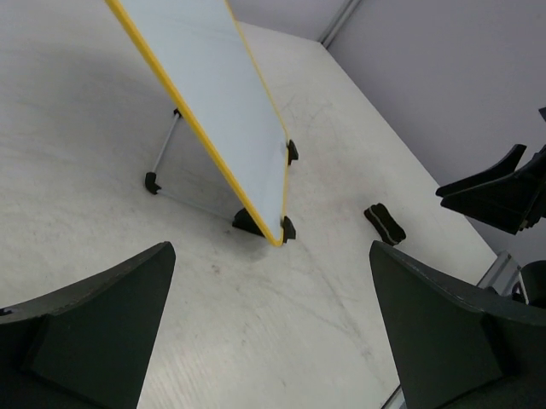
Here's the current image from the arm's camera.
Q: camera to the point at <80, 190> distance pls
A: 12.1 inches
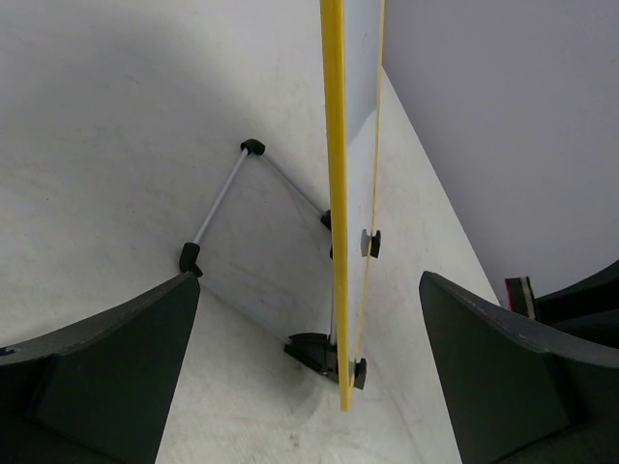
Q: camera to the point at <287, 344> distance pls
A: 11.3 inches
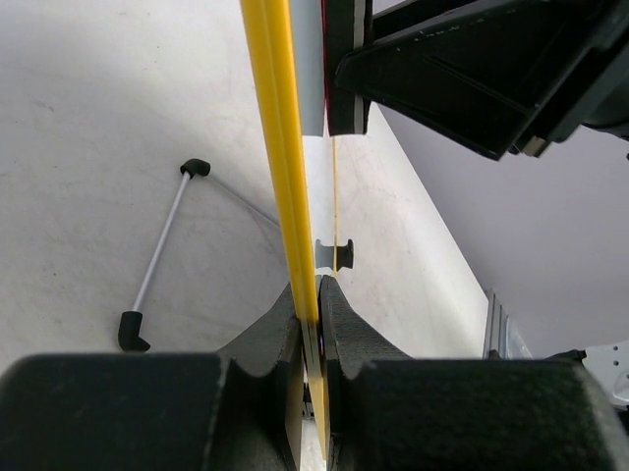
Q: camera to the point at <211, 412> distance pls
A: 1.3 inches
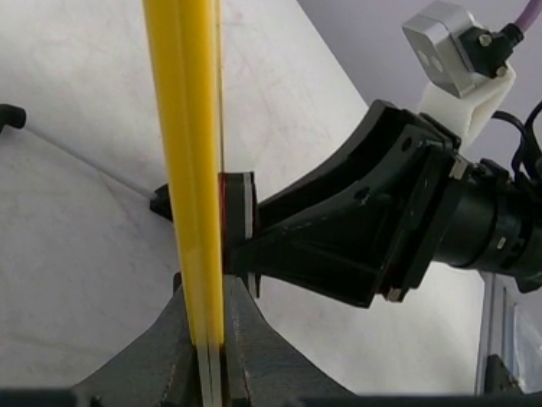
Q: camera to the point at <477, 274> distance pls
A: 32.1 inches
